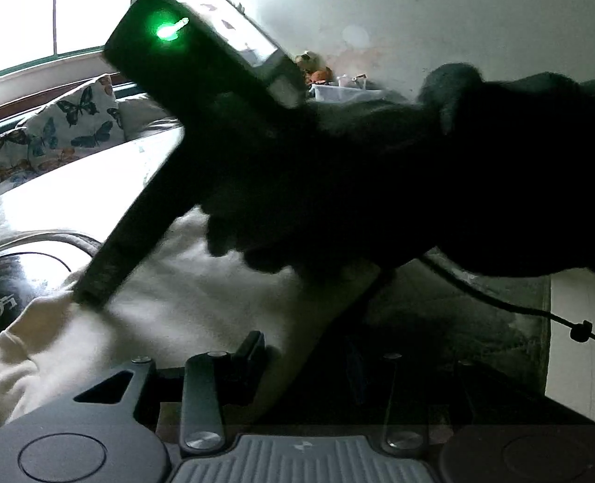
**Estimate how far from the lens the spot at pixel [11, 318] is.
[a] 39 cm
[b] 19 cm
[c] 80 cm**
[b]

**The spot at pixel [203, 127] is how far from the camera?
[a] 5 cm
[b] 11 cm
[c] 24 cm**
[b]

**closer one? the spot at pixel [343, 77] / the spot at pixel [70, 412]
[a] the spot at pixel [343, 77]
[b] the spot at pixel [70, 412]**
[b]

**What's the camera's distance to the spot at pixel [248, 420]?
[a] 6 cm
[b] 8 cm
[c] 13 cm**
[c]

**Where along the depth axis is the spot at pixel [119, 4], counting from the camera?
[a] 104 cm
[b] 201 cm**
[b]

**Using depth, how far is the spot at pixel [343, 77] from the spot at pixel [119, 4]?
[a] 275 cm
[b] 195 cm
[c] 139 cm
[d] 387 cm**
[b]

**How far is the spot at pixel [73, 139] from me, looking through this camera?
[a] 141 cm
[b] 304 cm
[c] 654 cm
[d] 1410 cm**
[a]

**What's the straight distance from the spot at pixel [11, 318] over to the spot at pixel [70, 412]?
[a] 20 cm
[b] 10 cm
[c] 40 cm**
[a]

